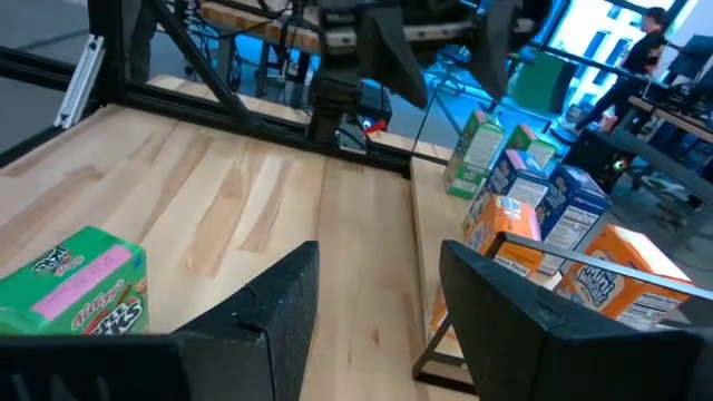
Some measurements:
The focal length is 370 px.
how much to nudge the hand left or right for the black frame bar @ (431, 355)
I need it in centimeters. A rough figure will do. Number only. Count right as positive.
6

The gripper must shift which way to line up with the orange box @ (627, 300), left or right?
right

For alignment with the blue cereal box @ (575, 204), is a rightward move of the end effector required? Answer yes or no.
yes

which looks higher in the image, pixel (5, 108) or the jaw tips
pixel (5, 108)

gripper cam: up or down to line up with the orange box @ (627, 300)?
down

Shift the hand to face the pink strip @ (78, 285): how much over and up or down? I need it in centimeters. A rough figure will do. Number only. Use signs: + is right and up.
(-16, -6)

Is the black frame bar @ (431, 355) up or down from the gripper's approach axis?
down

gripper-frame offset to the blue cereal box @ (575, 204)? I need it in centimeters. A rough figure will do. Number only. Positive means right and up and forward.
(24, -10, 29)

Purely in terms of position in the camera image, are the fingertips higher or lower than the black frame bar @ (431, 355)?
higher

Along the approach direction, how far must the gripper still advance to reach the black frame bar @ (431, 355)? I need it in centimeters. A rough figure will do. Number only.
16

